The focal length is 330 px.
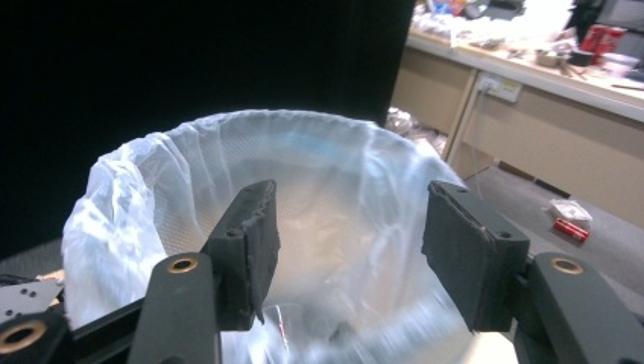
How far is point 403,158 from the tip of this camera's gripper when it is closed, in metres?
0.175

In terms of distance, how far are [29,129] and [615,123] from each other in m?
1.680

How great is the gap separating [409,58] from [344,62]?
2.105 ft

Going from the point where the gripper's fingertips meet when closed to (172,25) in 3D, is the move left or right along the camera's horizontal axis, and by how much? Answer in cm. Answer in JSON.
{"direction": "left", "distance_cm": 36.0}

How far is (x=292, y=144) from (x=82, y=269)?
19.1 cm

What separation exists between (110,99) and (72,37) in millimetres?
142

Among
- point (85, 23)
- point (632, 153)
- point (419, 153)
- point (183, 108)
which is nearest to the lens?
point (419, 153)

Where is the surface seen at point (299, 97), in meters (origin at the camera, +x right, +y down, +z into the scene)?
(-0.071, -0.277, 1.090)

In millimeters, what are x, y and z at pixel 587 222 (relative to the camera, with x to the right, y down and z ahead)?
(1320, 202, 1628)

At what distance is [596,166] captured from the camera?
3.936 ft

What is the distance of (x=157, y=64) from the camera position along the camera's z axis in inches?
31.22

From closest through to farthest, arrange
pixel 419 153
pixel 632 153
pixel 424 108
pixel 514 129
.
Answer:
pixel 419 153, pixel 632 153, pixel 514 129, pixel 424 108

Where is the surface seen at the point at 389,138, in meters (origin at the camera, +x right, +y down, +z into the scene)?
(0.058, -0.037, 0.283)

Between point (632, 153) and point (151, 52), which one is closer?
point (151, 52)

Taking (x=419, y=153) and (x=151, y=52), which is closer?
(x=419, y=153)

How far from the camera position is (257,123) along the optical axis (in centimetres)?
28.9

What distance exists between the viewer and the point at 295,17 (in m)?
0.942

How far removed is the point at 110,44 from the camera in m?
0.717

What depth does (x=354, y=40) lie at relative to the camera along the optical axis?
1091mm

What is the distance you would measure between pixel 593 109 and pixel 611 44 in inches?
16.15

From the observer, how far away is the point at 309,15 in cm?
96.2

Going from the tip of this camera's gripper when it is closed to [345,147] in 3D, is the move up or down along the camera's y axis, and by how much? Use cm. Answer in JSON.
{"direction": "up", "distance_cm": 3.7}

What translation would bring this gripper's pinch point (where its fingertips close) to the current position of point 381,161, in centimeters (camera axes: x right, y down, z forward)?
(4.3, -2.4, 17.2)

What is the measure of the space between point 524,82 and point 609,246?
3.116ft

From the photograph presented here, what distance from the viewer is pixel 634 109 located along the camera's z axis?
1053 mm

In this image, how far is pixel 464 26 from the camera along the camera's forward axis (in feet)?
4.942
